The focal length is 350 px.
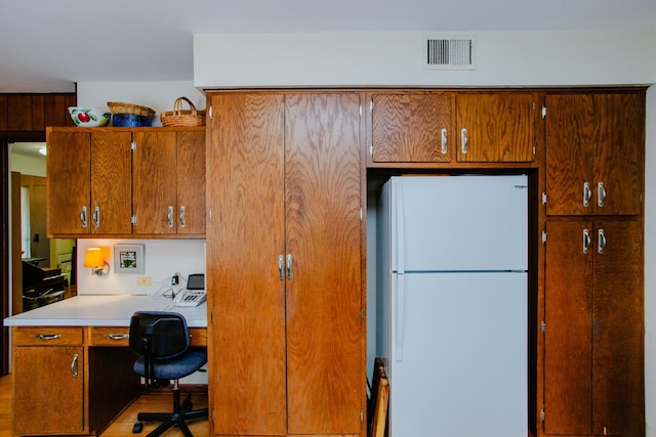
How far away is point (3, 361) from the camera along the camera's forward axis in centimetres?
321

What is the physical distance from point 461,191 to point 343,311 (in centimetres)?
101

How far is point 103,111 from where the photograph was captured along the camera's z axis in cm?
274

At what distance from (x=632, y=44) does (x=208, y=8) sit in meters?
2.45

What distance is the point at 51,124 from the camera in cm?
298

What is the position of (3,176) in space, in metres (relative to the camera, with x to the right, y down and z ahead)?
(-3.00, -0.39, 3.20)

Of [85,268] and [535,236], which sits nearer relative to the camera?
[535,236]

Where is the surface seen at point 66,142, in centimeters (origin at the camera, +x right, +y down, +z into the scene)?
(-189, -55, 249)

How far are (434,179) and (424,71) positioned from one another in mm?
652

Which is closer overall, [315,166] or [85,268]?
[315,166]

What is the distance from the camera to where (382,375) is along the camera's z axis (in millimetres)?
2229

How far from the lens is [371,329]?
2.75 meters

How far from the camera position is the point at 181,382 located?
9.40 ft

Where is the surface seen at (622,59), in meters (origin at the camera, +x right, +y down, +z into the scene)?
(1.74, -0.94, 2.04)

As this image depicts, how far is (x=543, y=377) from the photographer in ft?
6.88

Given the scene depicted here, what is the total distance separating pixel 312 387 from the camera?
212 cm

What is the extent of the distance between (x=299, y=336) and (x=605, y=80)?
2.39 m

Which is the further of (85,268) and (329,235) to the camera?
(85,268)

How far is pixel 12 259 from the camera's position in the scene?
130 inches

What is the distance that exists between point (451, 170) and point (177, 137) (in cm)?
192

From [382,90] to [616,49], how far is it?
4.58ft
